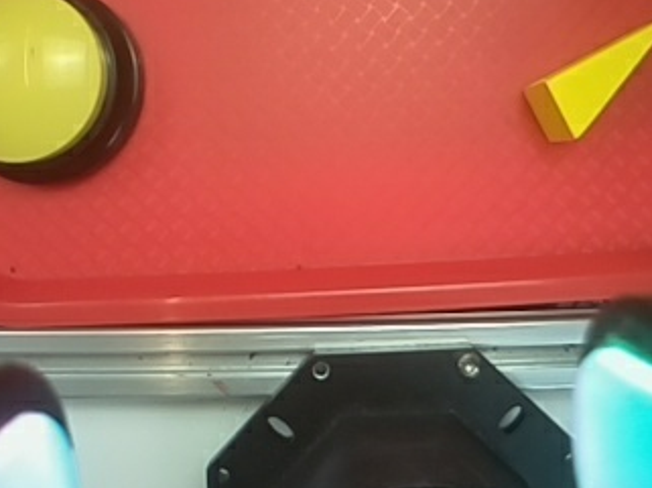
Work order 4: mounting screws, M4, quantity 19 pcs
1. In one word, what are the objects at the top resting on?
Tray
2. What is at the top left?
A round yellow button with a black base
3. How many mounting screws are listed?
The work order lists 19 pieces.
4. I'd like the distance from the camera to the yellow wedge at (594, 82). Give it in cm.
26.1 centimeters
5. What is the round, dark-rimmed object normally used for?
Being pressed
